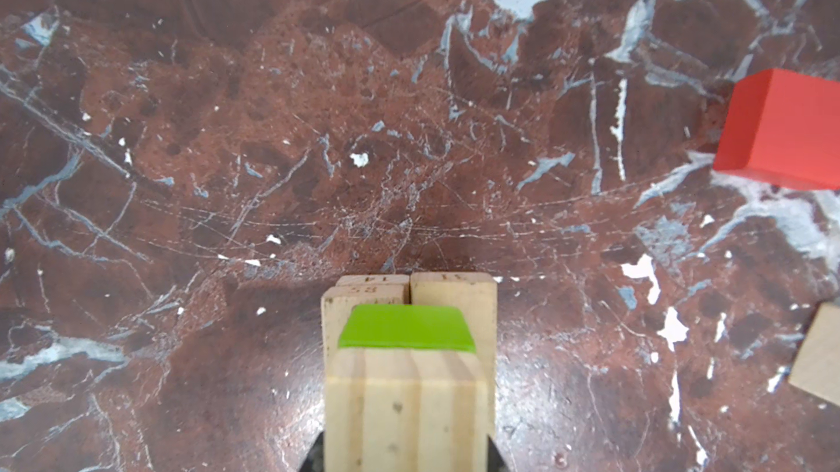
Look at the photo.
Input: Based on the photo, which is closer to the gripper's fingertips: the red cube at x=794, y=117 or the lime-green bar?
Output: The lime-green bar
Input: Going from the pale block at x=407, y=415 to the red cube at x=794, y=117, what are the camera-frame left/right, up/down and forward/back distances?
Output: Right by 12.1 centimetres, up by 6.3 centimetres, forward by 5.2 centimetres
